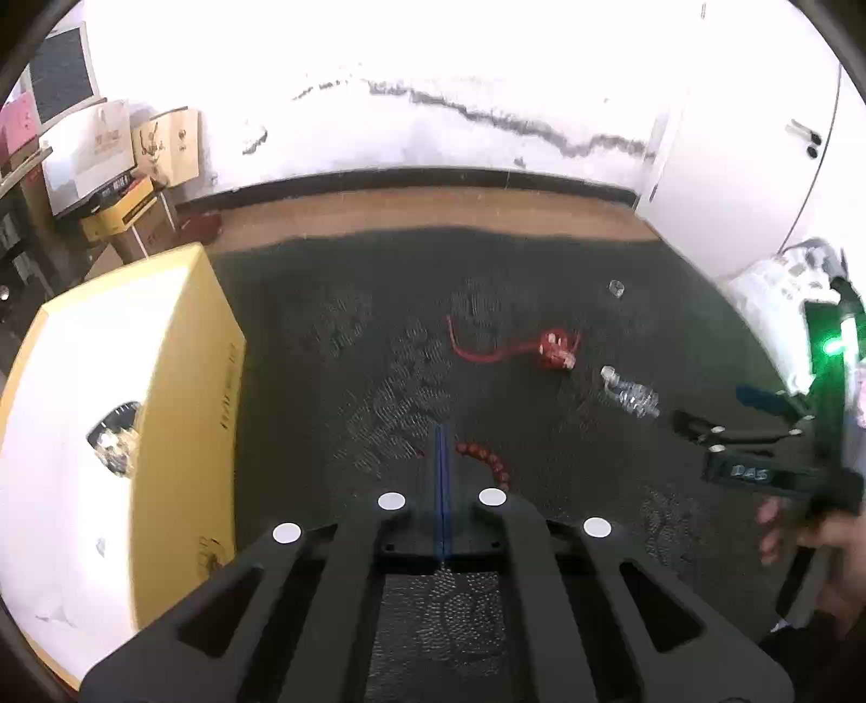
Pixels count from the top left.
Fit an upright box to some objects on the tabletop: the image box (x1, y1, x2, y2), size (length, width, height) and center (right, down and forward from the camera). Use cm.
red cord ornament: [446, 316, 580, 370]; [12.2, 4.7, 2.0]; [7.4, -0.6, 27.6] cm

